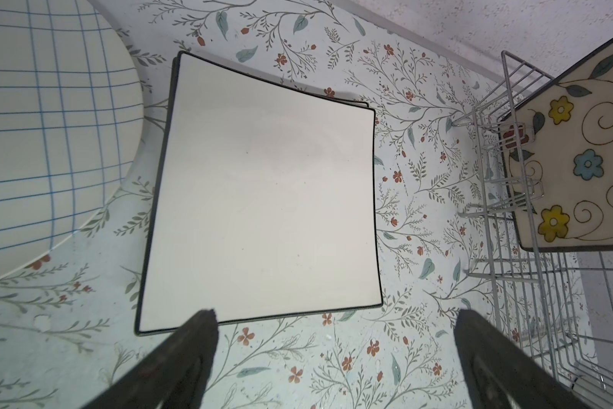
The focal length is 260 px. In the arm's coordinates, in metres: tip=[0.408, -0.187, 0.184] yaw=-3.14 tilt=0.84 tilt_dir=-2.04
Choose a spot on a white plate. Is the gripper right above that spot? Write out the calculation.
White plate: pixel (66, 90)
Where the gripper would land: (251, 282)
Gap right in the picture ≈ -0.157 m
Gap up in the picture ≈ 0.146 m
Picture right, in the arm's axes = (cos(yaw), sin(yaw)) = (cos(-3.14), sin(-3.14)) = (-1.000, -0.002)
Picture up, in the arm's axes = (-sin(yaw), cos(yaw)) = (0.002, -1.000)
Move = gap right × picture right + gap up × picture up = -0.157 × (-1.000, -0.002) + 0.146 × (0.002, -1.000) = (0.157, -0.146) m
New position = tip + move = (0.408, -0.187) + (0.157, -0.146) = (0.565, -0.333) m
Length of the move = √(0.157² + (-0.146)²) = 0.214 m
Lined up (within 0.02 m)? 0.214 ≥ 0.02, so no
